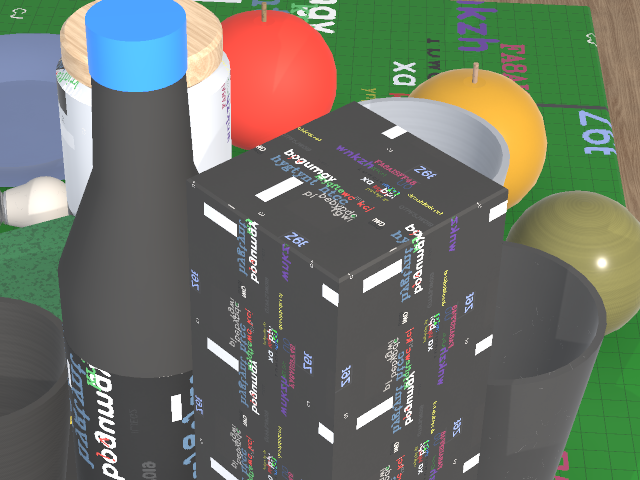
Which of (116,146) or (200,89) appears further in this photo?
(200,89)

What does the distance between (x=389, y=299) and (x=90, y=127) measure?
10.70 inches

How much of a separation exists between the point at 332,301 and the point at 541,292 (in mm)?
204

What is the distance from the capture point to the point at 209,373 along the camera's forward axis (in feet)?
1.635

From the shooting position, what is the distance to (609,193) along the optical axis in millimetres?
813

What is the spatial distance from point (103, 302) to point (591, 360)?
0.586 ft

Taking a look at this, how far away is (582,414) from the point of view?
0.678 meters

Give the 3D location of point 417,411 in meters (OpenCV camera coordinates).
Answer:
(0.030, 0.052, 0.484)

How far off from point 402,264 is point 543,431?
0.519 ft

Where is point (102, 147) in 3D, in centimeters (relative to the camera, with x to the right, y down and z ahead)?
(-6.7, -2.8, 48.8)

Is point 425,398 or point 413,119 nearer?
point 425,398

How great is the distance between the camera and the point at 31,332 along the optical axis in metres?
0.600

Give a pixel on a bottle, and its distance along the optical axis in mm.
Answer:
(132, 253), 498 mm

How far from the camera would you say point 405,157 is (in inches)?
18.64

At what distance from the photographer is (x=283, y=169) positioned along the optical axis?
0.467 metres

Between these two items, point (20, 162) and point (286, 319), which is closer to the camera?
point (286, 319)

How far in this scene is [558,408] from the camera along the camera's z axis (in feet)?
1.870

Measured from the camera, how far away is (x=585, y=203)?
0.688 metres
